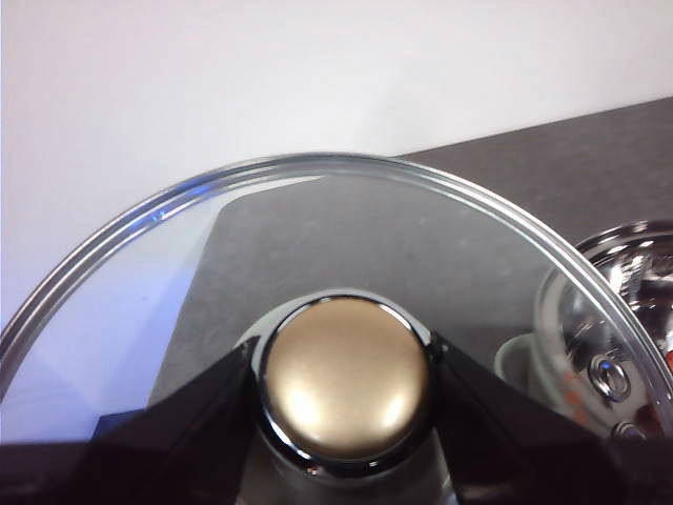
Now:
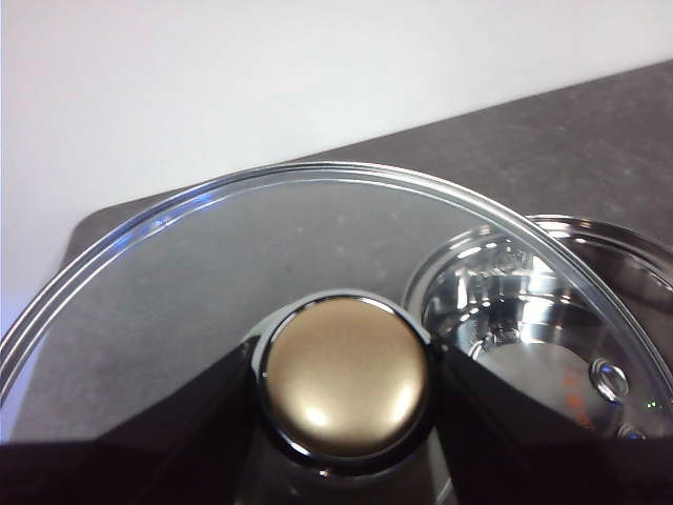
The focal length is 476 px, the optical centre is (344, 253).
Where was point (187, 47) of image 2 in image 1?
[333, 38]
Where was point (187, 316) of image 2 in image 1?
[312, 290]
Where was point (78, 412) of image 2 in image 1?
hidden
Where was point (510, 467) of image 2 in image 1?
on the gripper
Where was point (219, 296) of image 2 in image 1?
[342, 275]
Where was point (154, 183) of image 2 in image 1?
hidden
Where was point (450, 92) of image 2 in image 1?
[597, 85]
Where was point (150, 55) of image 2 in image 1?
[300, 45]
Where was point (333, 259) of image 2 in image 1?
[456, 250]
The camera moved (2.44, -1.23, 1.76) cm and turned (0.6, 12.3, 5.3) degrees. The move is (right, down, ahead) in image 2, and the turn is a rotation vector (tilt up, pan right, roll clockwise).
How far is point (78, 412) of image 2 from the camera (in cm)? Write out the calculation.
In image 1: hidden, so can't triangulate
Depth by eye: about 54.1 cm
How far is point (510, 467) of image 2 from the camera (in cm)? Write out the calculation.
In image 1: it moves with the camera, so can't triangulate
Depth by eye: about 8.0 cm
